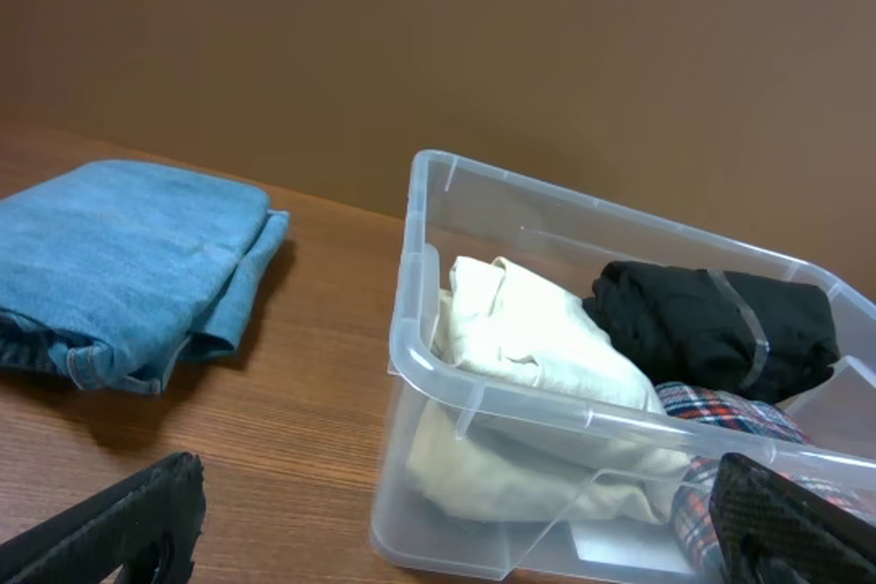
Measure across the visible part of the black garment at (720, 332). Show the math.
True span ≈ 17.8 cm
Endpoints: (585, 309), (837, 352)
Apparent span = √((837 - 585)² + (352 - 309)²) = 256 px
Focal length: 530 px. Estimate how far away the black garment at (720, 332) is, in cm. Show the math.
Depth = focal length · true span / apparent span = 530 · 17.8 / 256 = 36.9 cm
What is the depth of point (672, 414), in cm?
34.0
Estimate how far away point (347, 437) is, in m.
0.32
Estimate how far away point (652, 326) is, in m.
0.36
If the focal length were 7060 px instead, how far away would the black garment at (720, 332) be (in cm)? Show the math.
Depth = focal length · true span / apparent span = 7060 · 17.8 / 256 = 490.9 cm
